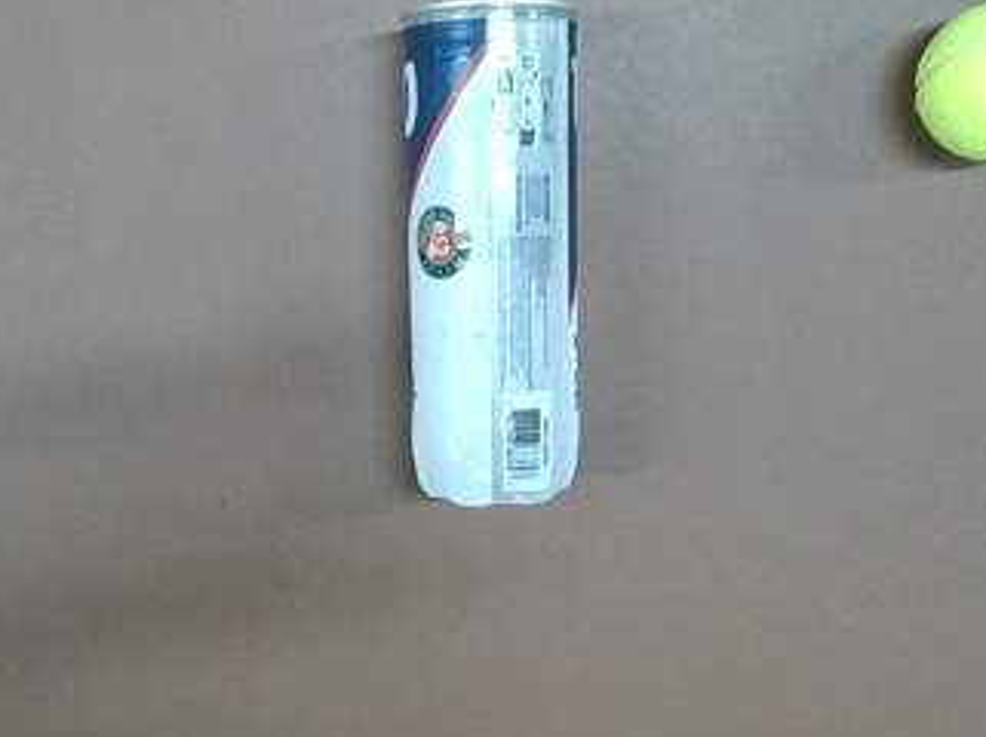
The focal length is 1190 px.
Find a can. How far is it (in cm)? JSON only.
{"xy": [489, 62], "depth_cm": 46.6}
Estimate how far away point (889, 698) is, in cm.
61.4
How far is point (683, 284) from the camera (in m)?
0.564
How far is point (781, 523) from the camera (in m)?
0.592
